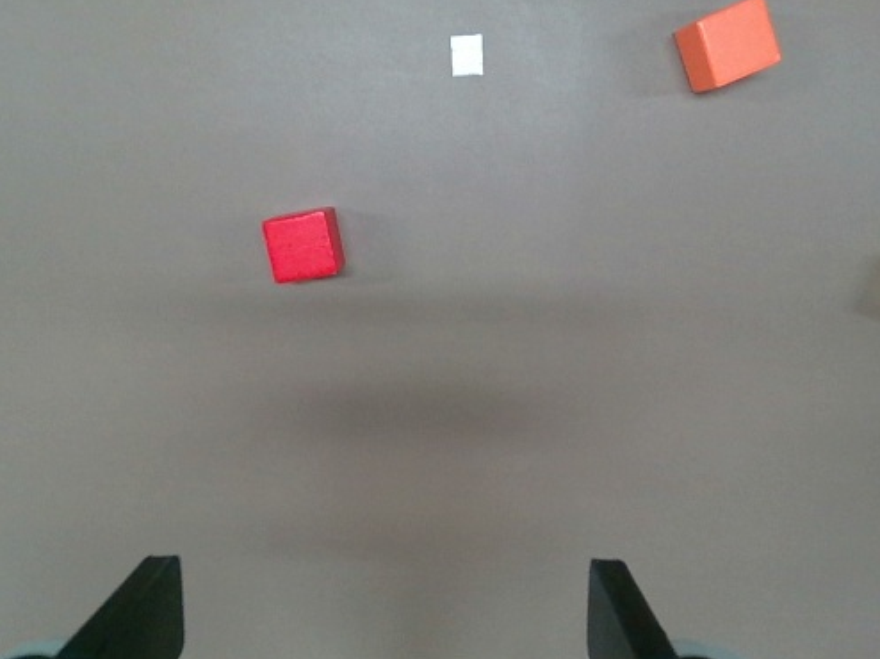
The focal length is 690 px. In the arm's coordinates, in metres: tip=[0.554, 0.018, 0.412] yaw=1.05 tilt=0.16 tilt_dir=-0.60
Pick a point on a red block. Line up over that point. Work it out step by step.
Red block: at (305, 244)
Where the gripper would land: (424, 263)
Gap right in the picture ≈ -0.089 m
Gap up in the picture ≈ 0.023 m
Picture right, in the arm's axes = (cos(yaw), sin(yaw)) = (cos(1.05), sin(1.05)) = (0.498, 0.867)
Picture up, in the arm's axes = (-sin(yaw), cos(yaw)) = (-0.867, 0.498)
Move = gap right * picture right + gap up * picture up = -0.089 * (0.498, 0.867) + 0.023 * (-0.867, 0.498) = (-0.064, -0.066) m
Target = tip + move = (0.554, 0.018) + (-0.064, -0.066) = (0.490, -0.048) m
Length of the move = sqrt((-0.064)^2 + (-0.066)^2) = 0.092 m
Lined up before the move (within 0.02 m)? 0.092 >= 0.02, so no
